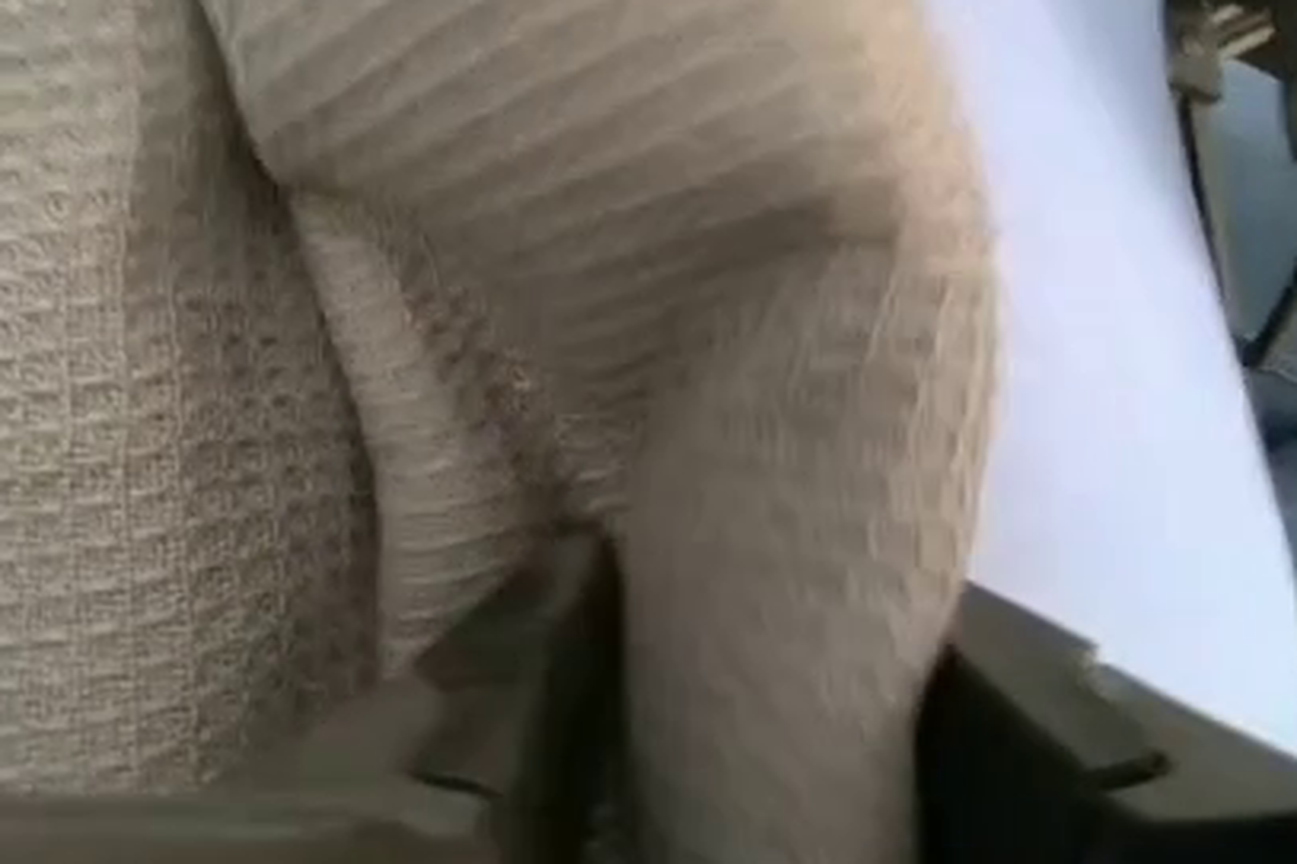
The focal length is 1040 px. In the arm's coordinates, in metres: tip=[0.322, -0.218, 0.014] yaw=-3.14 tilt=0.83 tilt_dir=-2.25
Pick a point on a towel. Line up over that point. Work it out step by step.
Towel: pixel (65, 403)
Spot straight below the gripper: (655, 599)
Offset right in the image ≈ -0.062 m
Offset up in the image ≈ 0.013 m
Image right, in the arm's axes = (cos(yaw), sin(yaw)) = (cos(-3.14), sin(-3.14)) = (-1.000, -0.002)
Image up, in the arm's axes = (-sin(yaw), cos(yaw)) = (0.002, -1.000)
Move = offset right · image right + offset up · image up = -0.062 · (-1.000, -0.002) + 0.013 · (0.002, -1.000) = (0.062, -0.013) m
Target = tip + move = (0.322, -0.218) + (0.062, -0.013) = (0.384, -0.231) m
Distance to move = √(0.062² + (-0.013)²) = 0.063 m
Lined up before the move (within 0.02 m)? 0.063 ≥ 0.02, so no
